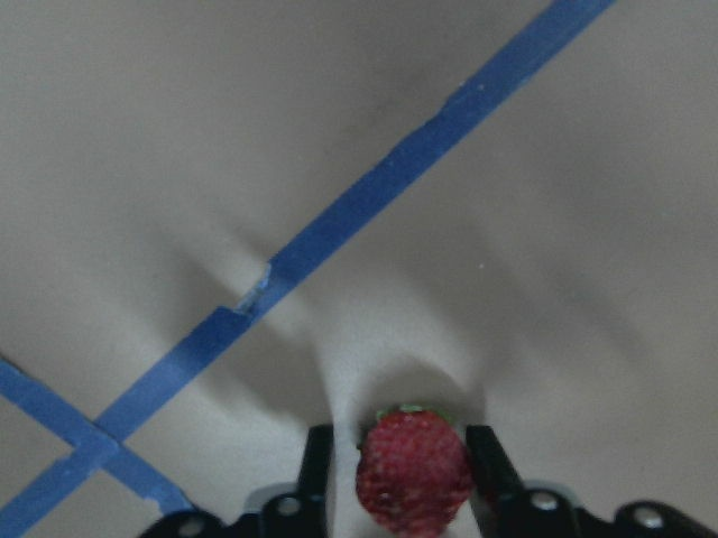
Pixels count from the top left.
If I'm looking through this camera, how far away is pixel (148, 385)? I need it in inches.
5.4

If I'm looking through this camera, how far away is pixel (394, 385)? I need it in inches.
5.8

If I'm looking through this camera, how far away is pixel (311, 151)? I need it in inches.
4.9

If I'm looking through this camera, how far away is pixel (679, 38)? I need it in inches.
5.0

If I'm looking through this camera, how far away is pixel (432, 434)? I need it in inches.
5.5

